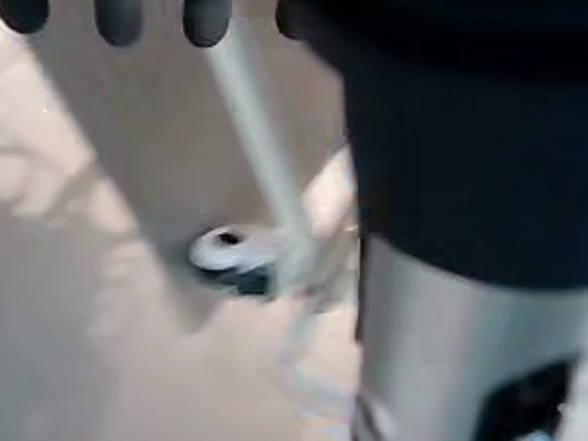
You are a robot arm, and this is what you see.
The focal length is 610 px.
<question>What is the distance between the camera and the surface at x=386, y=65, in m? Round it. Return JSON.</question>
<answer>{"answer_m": 0.07}</answer>
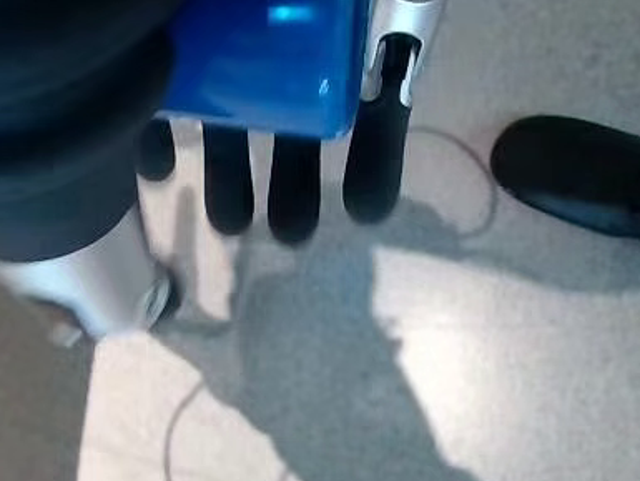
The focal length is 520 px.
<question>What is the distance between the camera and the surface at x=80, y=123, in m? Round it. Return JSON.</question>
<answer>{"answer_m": 0.06}</answer>
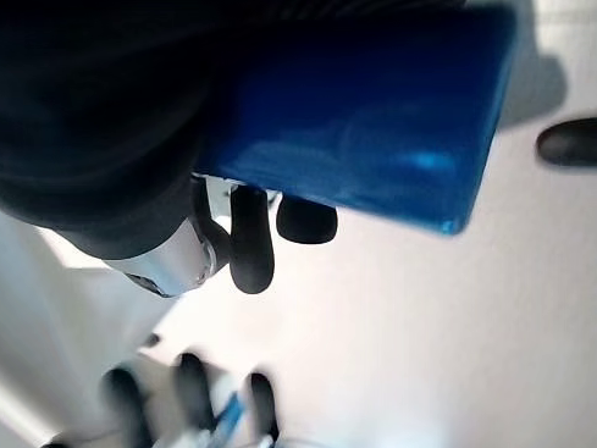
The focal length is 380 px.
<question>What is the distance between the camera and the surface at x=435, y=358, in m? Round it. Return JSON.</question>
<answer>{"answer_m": 0.86}</answer>
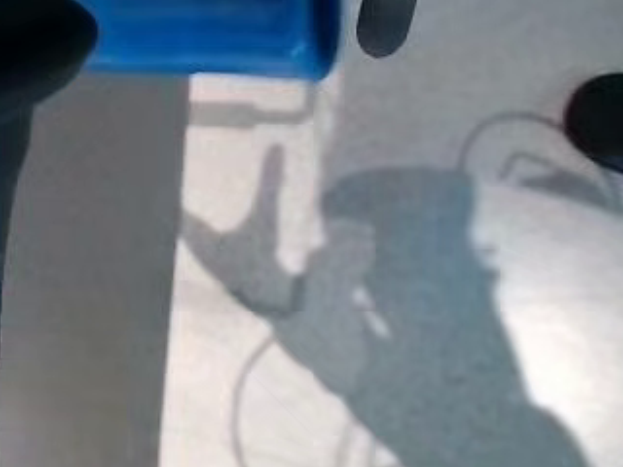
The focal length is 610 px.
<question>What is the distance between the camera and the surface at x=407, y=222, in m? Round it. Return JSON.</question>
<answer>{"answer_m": 0.54}</answer>
